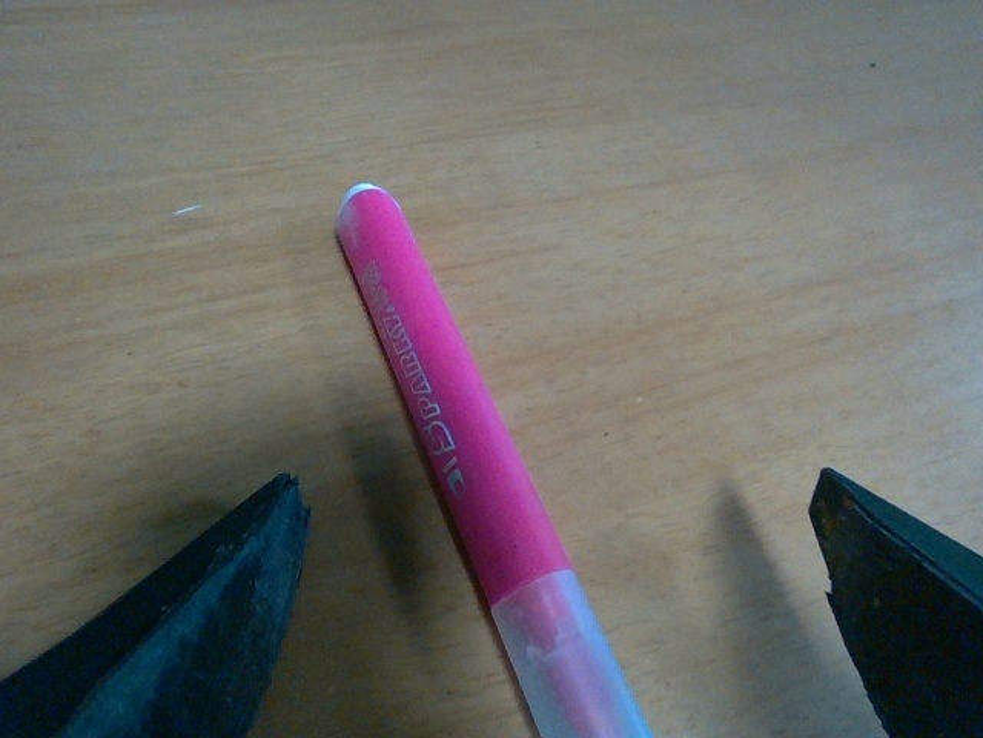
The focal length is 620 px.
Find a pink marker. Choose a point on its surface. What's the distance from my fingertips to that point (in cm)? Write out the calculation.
Where the fingertips would meet: at (553, 489), depth ≈ 10.2 cm
Pink marker: at (575, 688), depth ≈ 8.6 cm
Ahead = object depth - fingertip depth = 8.6 - 10.2 = -1.6 cm
Right of the fingertips ≈ 0.2 cm
Down from the fingertips ≈ 2.5 cm
Straight-line distance = √(ahead² + right² + down²) = √((-1.6)² + 0.2² + 2.5²) = 3.0 cm
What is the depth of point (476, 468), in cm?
10.0
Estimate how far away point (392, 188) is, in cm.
15.6
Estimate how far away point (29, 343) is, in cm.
11.6
